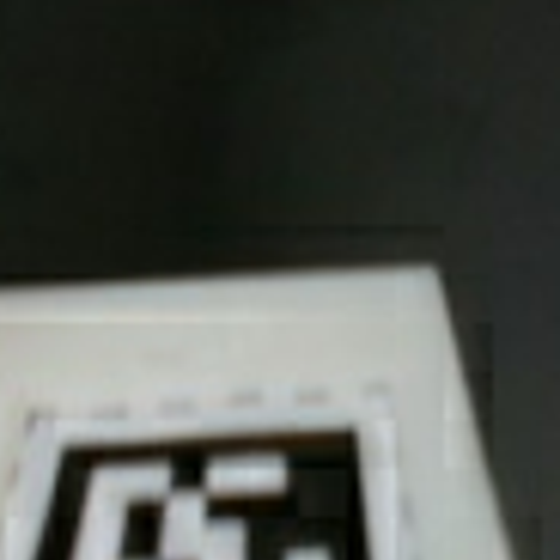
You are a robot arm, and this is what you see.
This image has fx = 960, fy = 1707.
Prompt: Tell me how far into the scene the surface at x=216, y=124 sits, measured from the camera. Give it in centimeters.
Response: 12.5 centimeters

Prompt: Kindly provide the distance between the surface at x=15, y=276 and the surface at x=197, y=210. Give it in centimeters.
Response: 2.5 centimeters

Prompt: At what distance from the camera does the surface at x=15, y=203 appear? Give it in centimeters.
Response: 12.7 centimeters

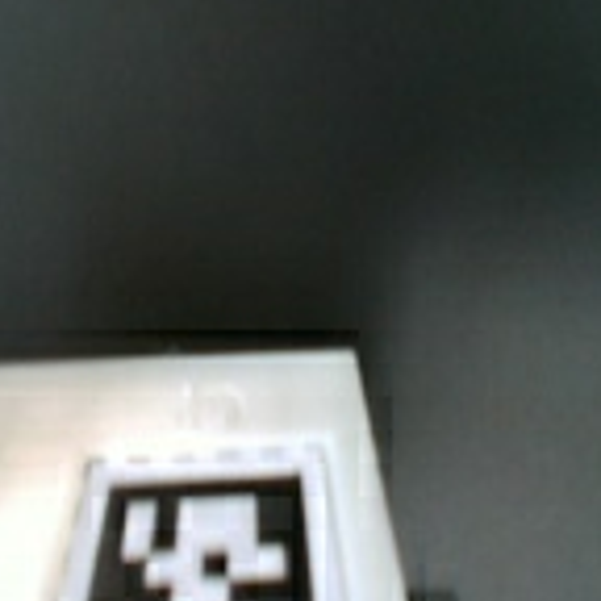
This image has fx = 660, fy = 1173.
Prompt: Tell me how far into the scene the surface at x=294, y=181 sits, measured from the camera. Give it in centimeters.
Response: 9.2 centimeters

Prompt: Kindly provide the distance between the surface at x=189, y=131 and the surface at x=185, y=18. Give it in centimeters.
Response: 0.9 centimeters

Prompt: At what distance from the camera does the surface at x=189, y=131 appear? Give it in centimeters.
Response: 9.0 centimeters

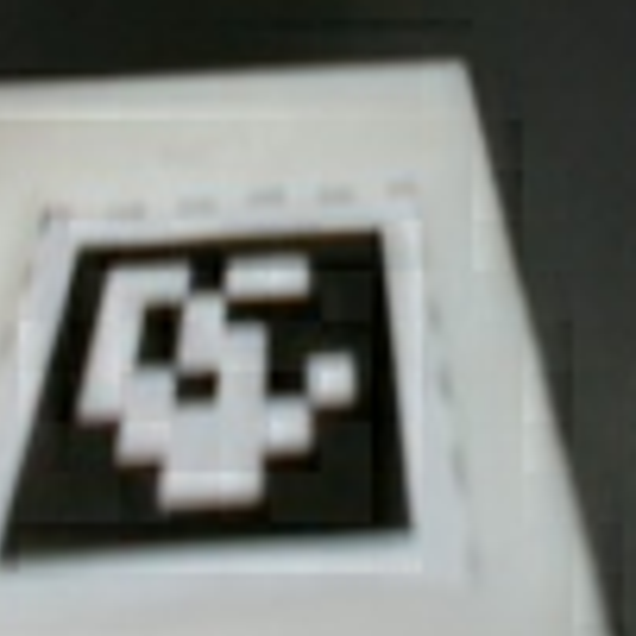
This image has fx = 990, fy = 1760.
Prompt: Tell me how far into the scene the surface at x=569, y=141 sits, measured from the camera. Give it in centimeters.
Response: 14.0 centimeters

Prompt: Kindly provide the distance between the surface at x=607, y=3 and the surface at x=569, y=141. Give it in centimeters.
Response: 1.2 centimeters

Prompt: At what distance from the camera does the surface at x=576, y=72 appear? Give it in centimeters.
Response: 13.7 centimeters

